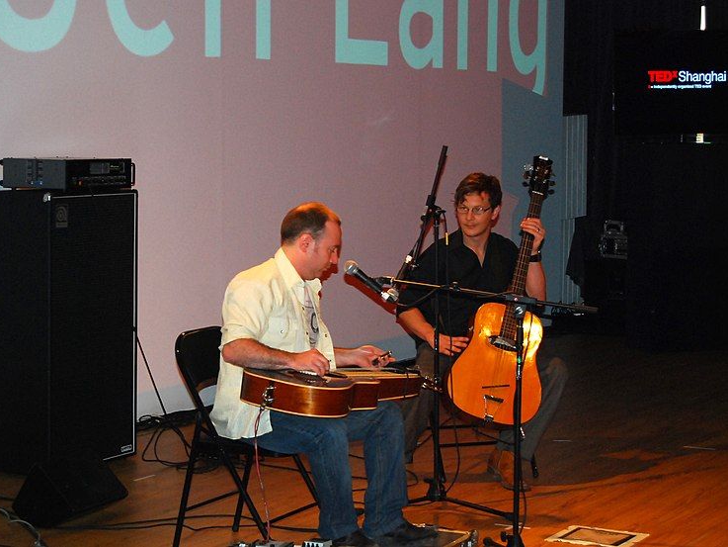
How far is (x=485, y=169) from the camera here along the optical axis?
8.54 m

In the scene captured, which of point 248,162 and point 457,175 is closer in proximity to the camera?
point 248,162

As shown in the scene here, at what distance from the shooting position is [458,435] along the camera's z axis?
20.1 ft

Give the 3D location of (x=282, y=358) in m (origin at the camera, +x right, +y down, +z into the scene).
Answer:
(-0.27, 0.28, 3.96)

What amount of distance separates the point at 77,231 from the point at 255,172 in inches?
62.7

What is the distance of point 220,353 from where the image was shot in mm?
4216

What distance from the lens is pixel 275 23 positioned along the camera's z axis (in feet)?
21.8

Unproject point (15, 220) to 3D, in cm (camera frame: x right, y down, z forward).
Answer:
(-150, -23, 512)

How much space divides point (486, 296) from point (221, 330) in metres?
0.95

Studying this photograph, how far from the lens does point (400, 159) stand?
7.66 meters

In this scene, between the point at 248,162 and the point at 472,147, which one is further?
the point at 472,147

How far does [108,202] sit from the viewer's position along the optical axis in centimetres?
532

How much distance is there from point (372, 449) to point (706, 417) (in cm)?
302

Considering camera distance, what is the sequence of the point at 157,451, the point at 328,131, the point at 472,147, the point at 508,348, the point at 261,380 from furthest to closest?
the point at 472,147, the point at 328,131, the point at 157,451, the point at 508,348, the point at 261,380

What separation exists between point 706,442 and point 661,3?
180 inches

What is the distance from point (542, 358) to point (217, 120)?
2229mm

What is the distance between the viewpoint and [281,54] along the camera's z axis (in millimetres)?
6697

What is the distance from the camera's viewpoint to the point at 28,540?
14.5 feet

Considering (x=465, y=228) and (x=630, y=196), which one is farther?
(x=630, y=196)

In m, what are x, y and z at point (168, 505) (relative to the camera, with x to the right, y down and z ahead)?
(-0.80, 0.95, 4.86)

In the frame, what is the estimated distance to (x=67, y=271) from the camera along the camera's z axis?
16.9 feet

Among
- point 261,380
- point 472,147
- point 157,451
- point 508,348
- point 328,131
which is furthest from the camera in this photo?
point 472,147

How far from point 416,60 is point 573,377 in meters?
2.29
